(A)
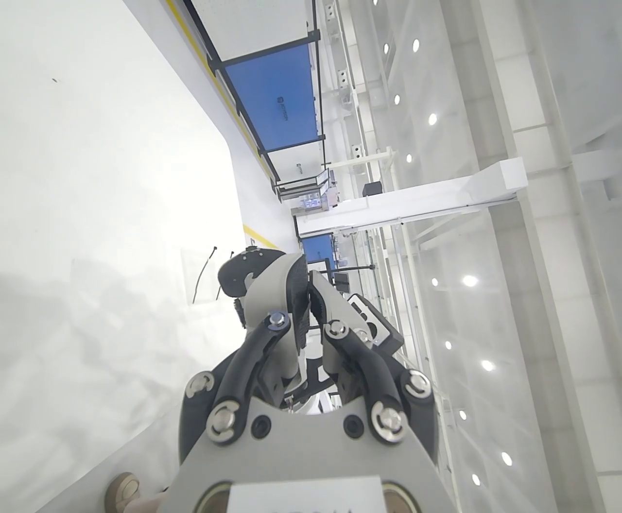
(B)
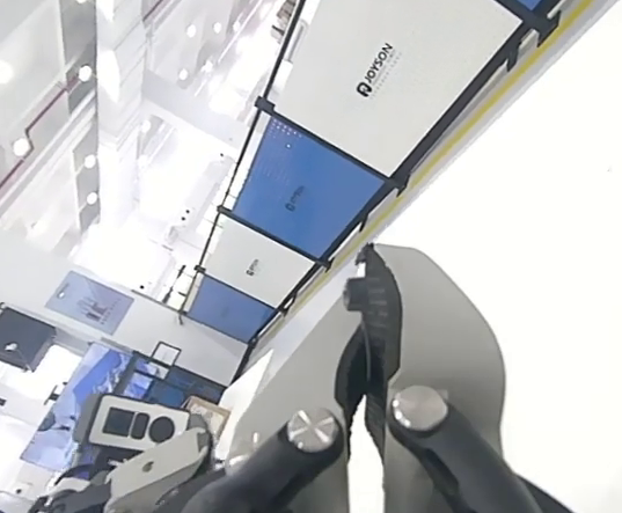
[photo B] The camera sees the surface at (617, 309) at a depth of 0.26 m.
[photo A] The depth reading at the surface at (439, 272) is 4.49 m.
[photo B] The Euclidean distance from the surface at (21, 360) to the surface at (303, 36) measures 4.75 m.
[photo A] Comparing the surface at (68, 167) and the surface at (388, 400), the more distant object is the surface at (68, 167).
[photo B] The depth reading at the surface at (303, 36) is 2.90 m.
